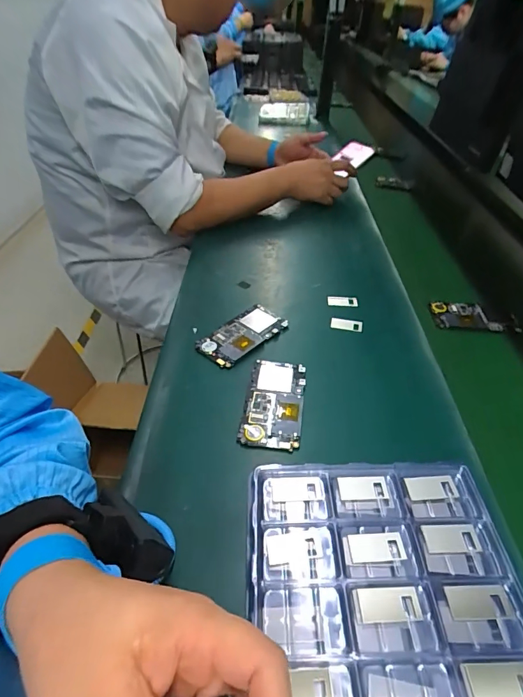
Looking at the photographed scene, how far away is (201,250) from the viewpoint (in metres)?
0.724

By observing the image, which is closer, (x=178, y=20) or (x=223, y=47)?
(x=178, y=20)

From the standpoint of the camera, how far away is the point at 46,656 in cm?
16.0

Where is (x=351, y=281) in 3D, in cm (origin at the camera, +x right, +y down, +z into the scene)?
(14.4, -10.7, 65.1)

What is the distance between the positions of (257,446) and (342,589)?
6.24 inches

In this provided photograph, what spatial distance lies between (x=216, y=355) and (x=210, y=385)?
2.08 inches

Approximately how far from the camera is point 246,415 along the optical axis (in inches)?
17.92

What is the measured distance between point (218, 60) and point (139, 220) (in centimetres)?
85.6

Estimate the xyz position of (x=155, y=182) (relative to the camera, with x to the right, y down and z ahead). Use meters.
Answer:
(-0.171, -0.267, 0.654)

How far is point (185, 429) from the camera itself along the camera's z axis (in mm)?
441

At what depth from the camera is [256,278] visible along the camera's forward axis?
673 mm

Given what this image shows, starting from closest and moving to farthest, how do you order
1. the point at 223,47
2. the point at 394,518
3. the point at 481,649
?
the point at 481,649, the point at 394,518, the point at 223,47

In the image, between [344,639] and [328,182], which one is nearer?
[344,639]

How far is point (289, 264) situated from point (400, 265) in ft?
1.436

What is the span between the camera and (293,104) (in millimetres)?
1396

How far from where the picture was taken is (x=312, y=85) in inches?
70.08

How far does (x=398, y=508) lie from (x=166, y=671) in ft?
0.827

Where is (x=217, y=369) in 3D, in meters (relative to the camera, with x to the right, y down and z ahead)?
(-0.055, 0.027, 0.513)

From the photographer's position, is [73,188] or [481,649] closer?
[481,649]

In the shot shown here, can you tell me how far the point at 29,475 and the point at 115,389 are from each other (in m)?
0.662

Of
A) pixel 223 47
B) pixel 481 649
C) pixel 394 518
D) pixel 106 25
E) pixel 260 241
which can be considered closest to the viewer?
pixel 481 649

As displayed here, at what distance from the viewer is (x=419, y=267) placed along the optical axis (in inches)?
39.79

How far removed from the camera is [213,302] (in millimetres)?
621
